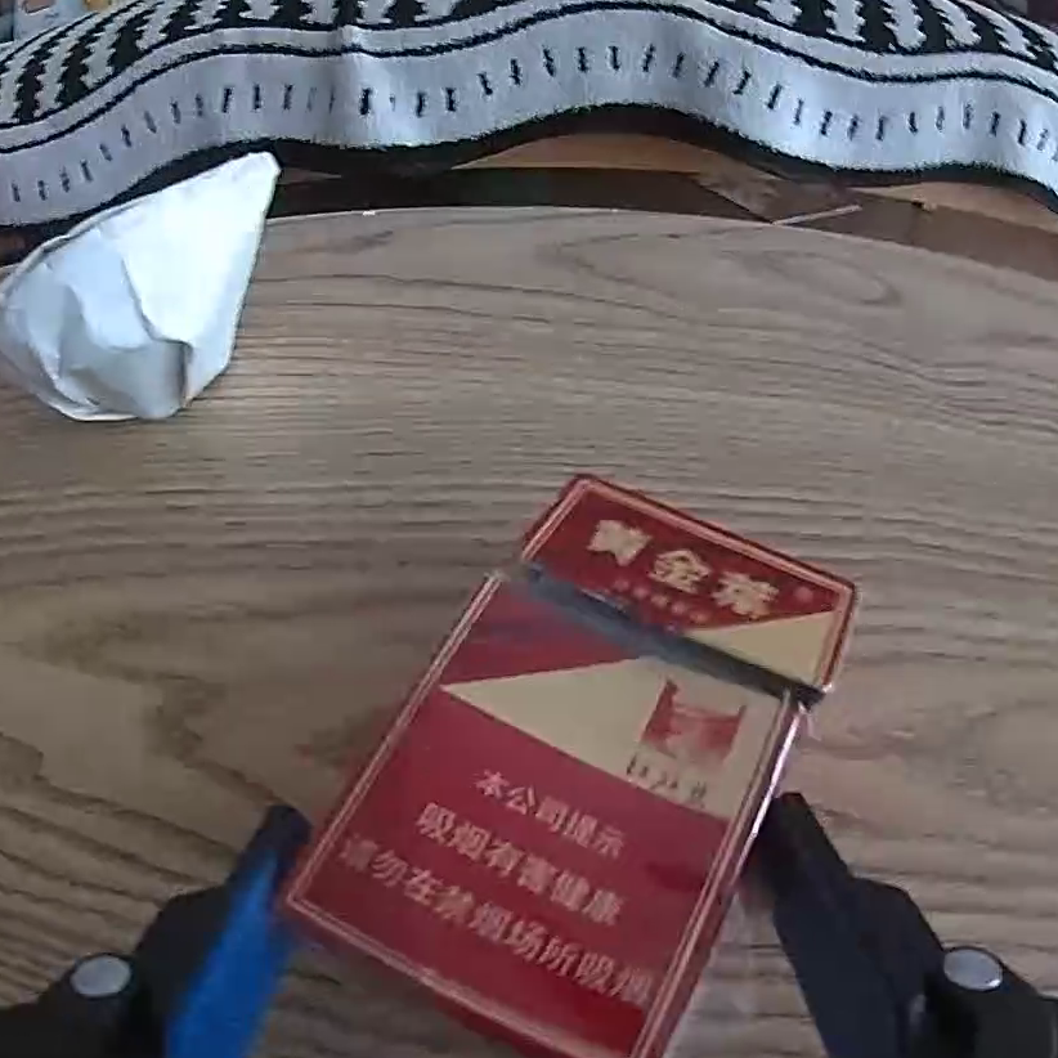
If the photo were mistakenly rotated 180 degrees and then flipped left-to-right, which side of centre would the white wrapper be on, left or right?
left
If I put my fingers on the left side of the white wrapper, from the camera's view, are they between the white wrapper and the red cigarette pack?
no
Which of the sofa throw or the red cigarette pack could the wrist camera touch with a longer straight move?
the sofa throw
